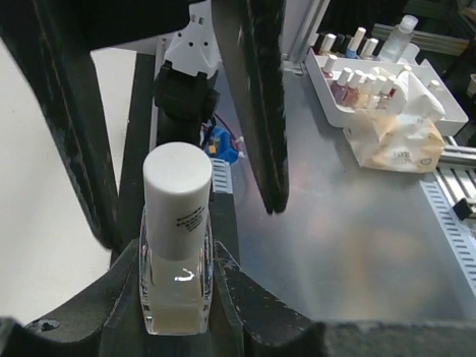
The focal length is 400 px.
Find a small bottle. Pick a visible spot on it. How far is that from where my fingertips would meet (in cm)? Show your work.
Where the fingertips would meet: at (177, 249), depth ≈ 14.9 cm
Small bottle: at (339, 85), depth ≈ 75.4 cm
Forward = object depth - fingertip depth = 75.4 - 14.9 = 60.5 cm
Right of the fingertips ≈ 30.0 cm
Down from the fingertips ≈ -24.0 cm
Total distance = sqrt(forward^2 + right^2 + down^2) = sqrt(60.5^2 + 30.0^2 + (-24.0)^2) = 71.7 cm
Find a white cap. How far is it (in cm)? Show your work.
Location: (176, 167)
Edges: (144, 201), (207, 201)
Size in pixels = 207 - 144 = 63 px
Actual size ≈ 1.6 cm
Distance from the camera = focal length * actual size / size in pixels = 400 * 1.6 / 63 = 10.2 cm
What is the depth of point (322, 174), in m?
0.657
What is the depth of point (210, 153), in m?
0.646
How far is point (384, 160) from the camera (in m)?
0.666
